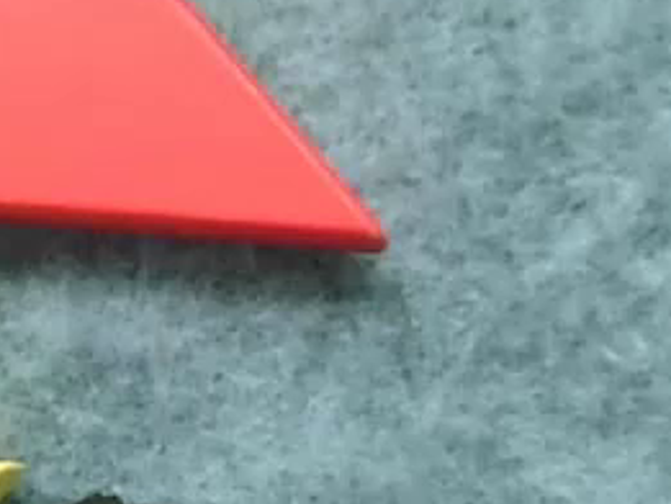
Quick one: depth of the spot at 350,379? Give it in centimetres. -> 13.4 cm
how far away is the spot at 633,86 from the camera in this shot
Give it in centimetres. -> 13.7 cm
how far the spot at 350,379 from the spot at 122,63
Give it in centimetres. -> 4.5 cm
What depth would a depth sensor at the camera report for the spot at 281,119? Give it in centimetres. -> 13.0 cm
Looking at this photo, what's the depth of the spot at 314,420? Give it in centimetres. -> 13.3 cm
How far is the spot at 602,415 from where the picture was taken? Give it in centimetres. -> 13.1 cm
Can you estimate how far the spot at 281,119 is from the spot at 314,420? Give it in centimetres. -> 3.4 cm
